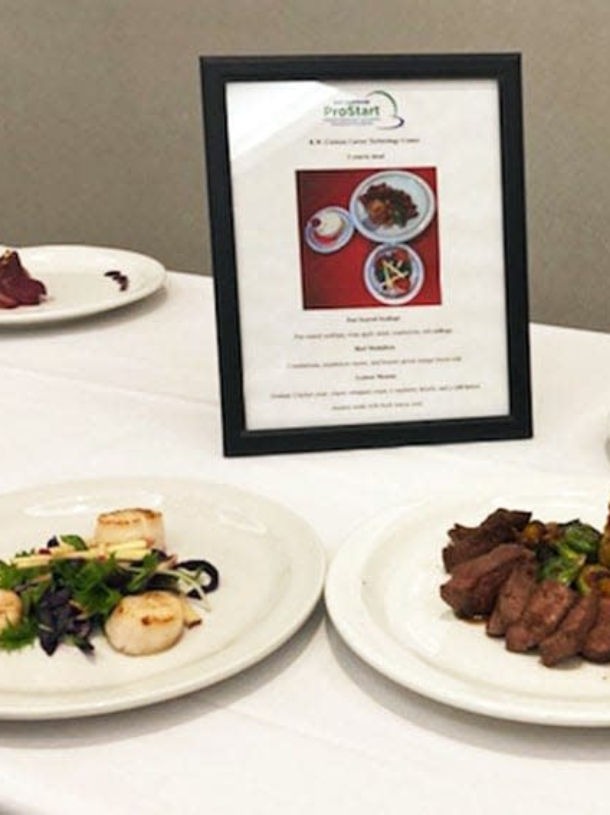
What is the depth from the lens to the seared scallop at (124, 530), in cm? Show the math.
Edge pixels: (95, 524), (164, 529)
True span across the line of sight: about 5.5 cm
Span in pixels = sqrt((164 - 95)^2 + (529 - 524)^2) = 69 px
Focal length: about 1250 px
Distance from the camera = focal length * true span / span in pixels = 1250 * 5.5 / 69 = 99.6 cm
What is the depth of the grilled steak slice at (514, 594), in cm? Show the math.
Edge pixels: (531, 560), (493, 637)
True span across the line of sight: about 6.1 cm
Span in pixels = sqrt((531 - 493)^2 + (637 - 560)^2) = 86 px
Distance from the camera = focal length * true span / span in pixels = 1250 * 6.1 / 86 = 88.7 cm
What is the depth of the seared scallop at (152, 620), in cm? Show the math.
Edge pixels: (105, 623), (189, 623)
True span across the line of sight: about 5.9 cm
Span in pixels = 189 - 105 = 84 px
Distance from the camera = focal length * true span / span in pixels = 1250 * 5.9 / 84 = 87.8 cm
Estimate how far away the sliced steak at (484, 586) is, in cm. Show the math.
Edge pixels: (512, 544), (457, 617)
True span across the line of sight: about 6.7 cm
Span in pixels = sqrt((512 - 457)^2 + (617 - 544)^2) = 91 px
Distance from the camera = focal length * true span / span in pixels = 1250 * 6.7 / 91 = 92.0 cm
